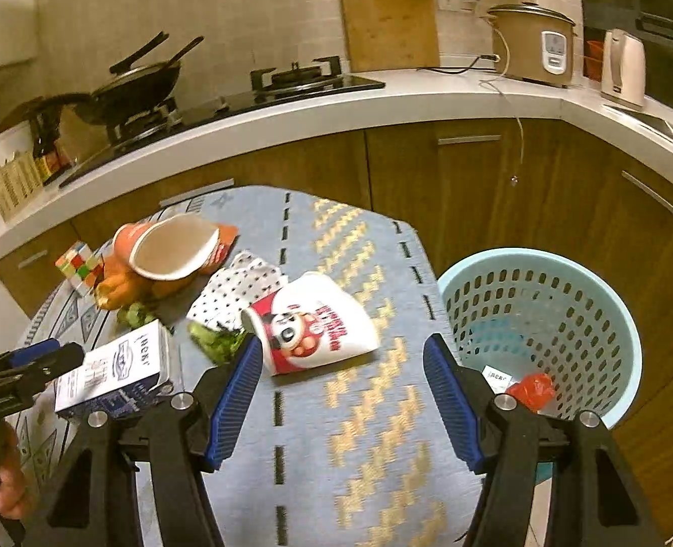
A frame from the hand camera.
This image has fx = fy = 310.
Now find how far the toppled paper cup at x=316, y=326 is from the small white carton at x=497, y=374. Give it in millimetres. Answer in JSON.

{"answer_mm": 409}

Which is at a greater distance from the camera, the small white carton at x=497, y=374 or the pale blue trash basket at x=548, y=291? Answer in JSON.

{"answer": "small white carton"}

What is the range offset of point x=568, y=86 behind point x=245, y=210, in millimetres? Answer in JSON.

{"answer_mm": 229}

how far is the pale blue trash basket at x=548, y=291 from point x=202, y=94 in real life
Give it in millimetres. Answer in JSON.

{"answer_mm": 1060}

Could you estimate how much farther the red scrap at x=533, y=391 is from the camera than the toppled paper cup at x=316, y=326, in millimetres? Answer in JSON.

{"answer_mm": 162}

